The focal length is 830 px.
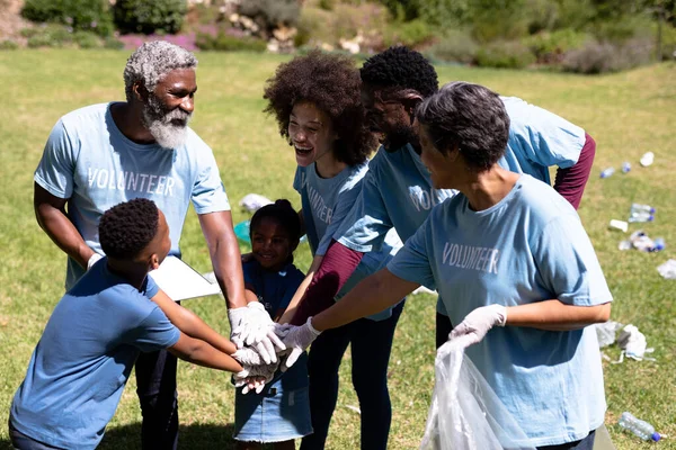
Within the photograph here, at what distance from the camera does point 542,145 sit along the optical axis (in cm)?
320

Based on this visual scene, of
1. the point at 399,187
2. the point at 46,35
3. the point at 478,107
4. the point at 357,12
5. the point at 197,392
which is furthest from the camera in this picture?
the point at 357,12

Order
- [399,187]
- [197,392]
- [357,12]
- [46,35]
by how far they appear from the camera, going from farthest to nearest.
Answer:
[357,12], [46,35], [197,392], [399,187]

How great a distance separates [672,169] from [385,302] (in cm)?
1018

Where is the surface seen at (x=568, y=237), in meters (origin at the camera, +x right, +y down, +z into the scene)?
(0.68, 0.04, 2.43)

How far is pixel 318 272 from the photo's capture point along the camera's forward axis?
11.7 ft

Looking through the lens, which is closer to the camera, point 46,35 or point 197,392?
point 197,392

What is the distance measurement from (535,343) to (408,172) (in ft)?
3.40

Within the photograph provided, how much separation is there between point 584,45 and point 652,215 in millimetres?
15157

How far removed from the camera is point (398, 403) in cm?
503

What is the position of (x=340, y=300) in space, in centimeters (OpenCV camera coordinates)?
(1, 29, 312)

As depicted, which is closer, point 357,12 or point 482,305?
point 482,305

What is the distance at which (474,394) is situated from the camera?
2.61m

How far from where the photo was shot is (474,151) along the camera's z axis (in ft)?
8.16

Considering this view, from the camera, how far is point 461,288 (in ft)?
8.72

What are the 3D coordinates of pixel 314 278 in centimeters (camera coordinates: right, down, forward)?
(-10, 23, 355)

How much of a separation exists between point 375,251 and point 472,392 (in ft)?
3.86

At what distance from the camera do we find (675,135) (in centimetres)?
1419

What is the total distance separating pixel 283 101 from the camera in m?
3.88

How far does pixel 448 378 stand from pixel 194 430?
8.22ft

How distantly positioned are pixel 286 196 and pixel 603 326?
468 centimetres

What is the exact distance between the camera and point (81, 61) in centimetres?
1994

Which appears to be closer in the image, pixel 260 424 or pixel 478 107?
pixel 478 107
